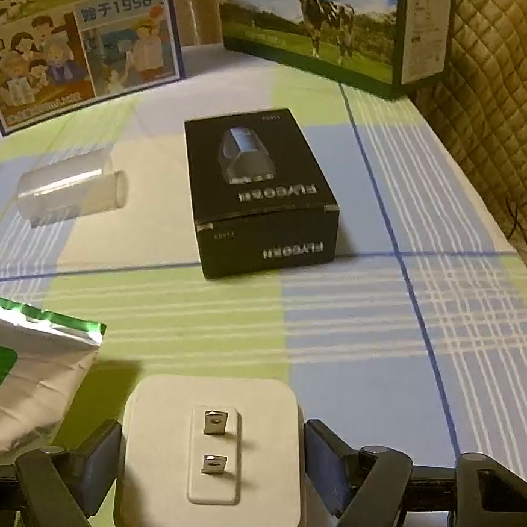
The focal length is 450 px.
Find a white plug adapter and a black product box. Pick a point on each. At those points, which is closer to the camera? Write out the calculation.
White plug adapter: pixel (213, 441), depth: about 12.2 cm
Black product box: pixel (256, 193), depth: about 24.3 cm
Compare the depths: 12.2 < 24.3
Closer to the camera: white plug adapter
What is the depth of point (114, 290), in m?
0.271
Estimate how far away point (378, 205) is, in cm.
29.5
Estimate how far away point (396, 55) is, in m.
0.358
